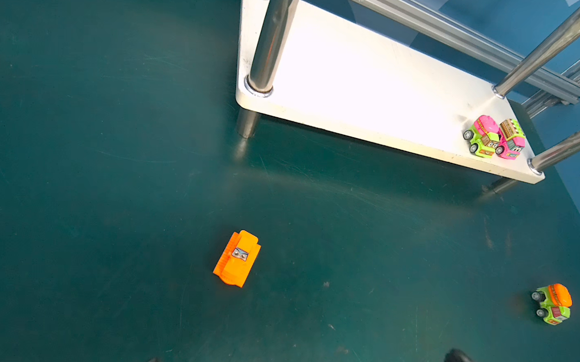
<question>Please tell me the depth of the spot at pixel (x=562, y=296) as seen from the camera.</question>
<answer>35.7 cm</answer>
<question>Looking at this photo, what's the depth of the spot at pixel (x=350, y=155)?</question>
<answer>38.4 cm</answer>
<question>Compute the depth of the spot at pixel (x=70, y=140) in camera coordinates.</question>
<answer>26.2 cm</answer>
